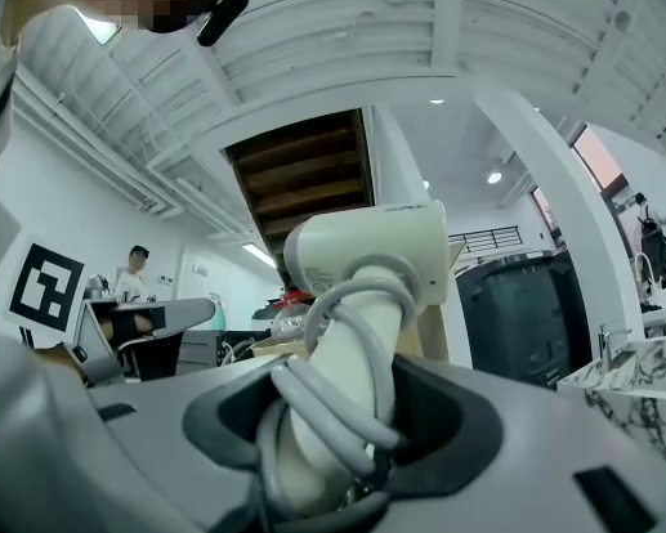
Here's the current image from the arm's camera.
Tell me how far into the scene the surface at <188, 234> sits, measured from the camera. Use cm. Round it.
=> 252
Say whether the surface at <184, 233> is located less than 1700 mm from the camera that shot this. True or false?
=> false
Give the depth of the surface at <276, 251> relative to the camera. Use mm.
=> 2317
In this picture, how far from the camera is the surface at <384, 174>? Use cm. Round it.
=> 151
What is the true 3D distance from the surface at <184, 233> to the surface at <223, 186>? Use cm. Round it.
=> 118
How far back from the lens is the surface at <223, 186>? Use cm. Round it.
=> 190
